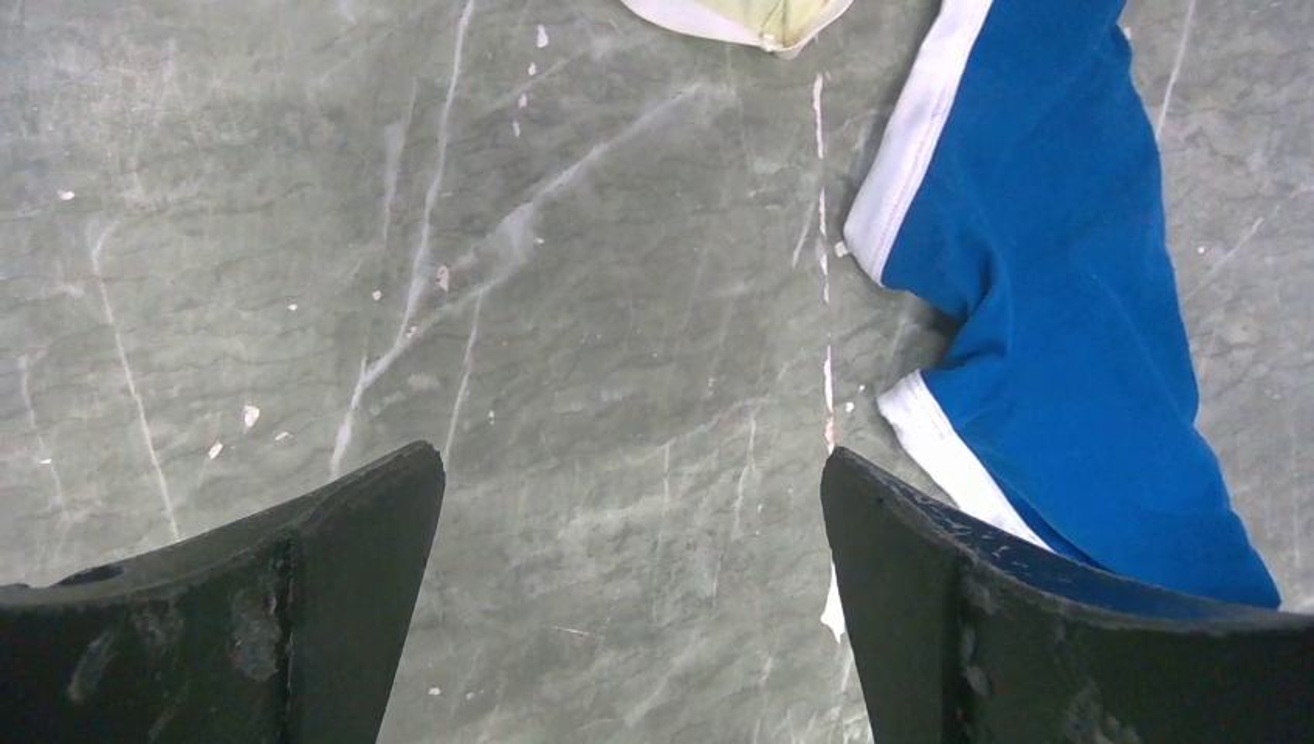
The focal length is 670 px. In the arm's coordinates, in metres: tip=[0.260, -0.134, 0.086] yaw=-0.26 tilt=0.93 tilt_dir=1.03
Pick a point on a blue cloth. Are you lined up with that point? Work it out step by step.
Blue cloth: pixel (1028, 248)
Where the gripper would land if lowered vertically: (556, 426)
Gap right in the image ≈ 0.180 m
Gap up in the image ≈ 0.069 m
Image right, in the arm's axes = (cos(yaw), sin(yaw)) = (cos(-0.26), sin(-0.26)) = (0.966, -0.257)
Image up, in the arm's axes = (-sin(yaw), cos(yaw)) = (0.257, 0.966)
Move = gap right × image right + gap up × image up = 0.180 × (0.966, -0.257) + 0.069 × (0.257, 0.966) = (0.192, 0.020) m
New position = tip + move = (0.260, -0.134) + (0.192, 0.020) = (0.452, -0.114) m
Distance to move = √(0.192² + 0.020²) = 0.193 m
Lined up (within 0.02 m)? 0.193 ≥ 0.02, so no
